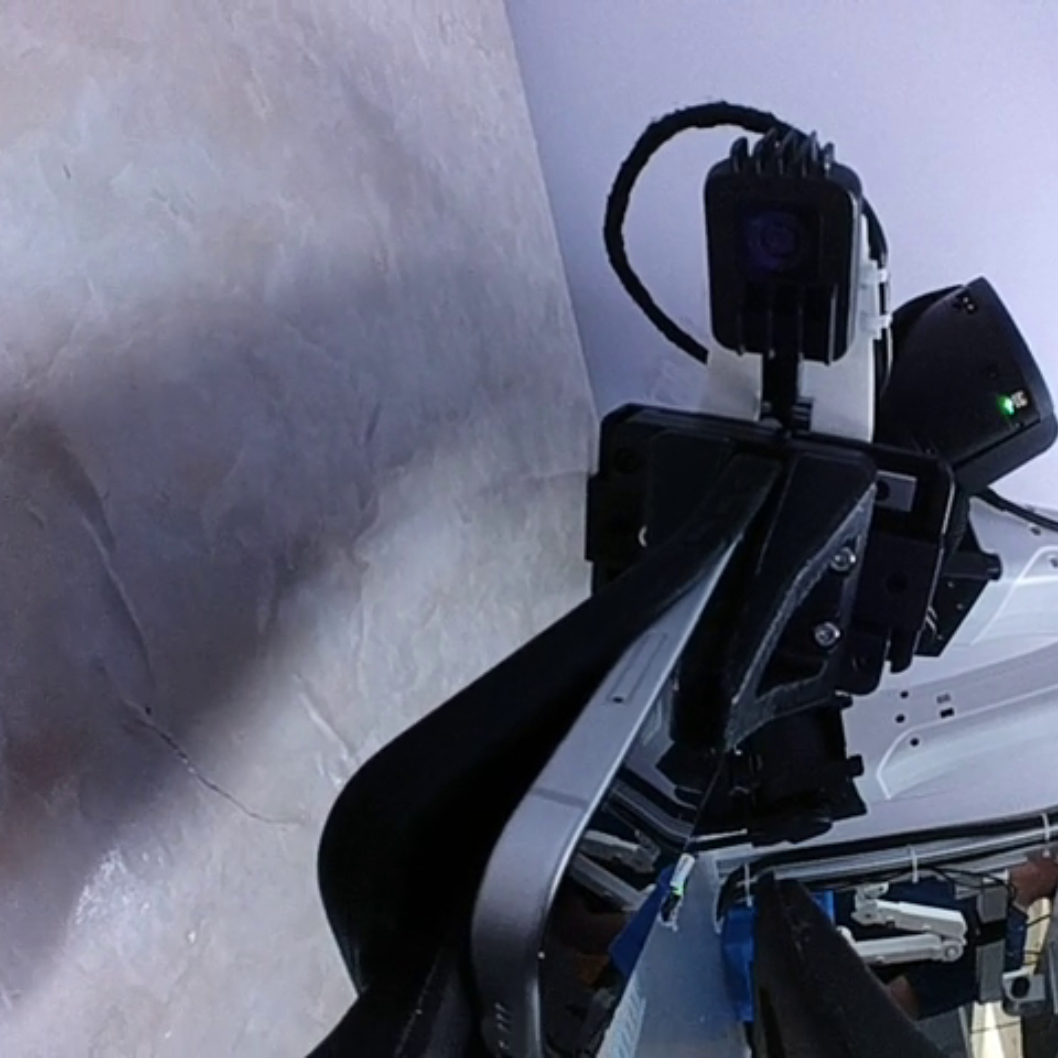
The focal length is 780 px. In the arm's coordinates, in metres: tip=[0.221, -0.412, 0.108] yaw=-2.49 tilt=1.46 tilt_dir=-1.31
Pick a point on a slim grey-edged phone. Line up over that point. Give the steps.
Slim grey-edged phone: pixel (536, 926)
Going straight down, the gripper lands at: (110, 901)
Gap right in the image ~ -0.026 m, ignoring height (the point only appears right of the landing spot because of the viewpoint)
Gap up in the image ~ -0.006 m
Image right, in the arm's axes = (cos(yaw), sin(yaw)) = (cos(-2.49), sin(-2.49)) = (-0.795, -0.606)
Image up, in the arm's axes = (-sin(yaw), cos(yaw)) = (0.606, -0.795)
Move = gap right * image right + gap up * image up = -0.026 * (-0.795, -0.606) + (-0.006) * (0.606, -0.795) = (0.017, 0.021) m
Target = tip + move = (0.221, -0.412) + (0.017, 0.021) = (0.238, -0.391) m
Length of the move = sqrt(0.017**2 + 0.021**2) = 0.027 m
Lined up before the move (within 0.02 m)? 0.027 >= 0.02, so no
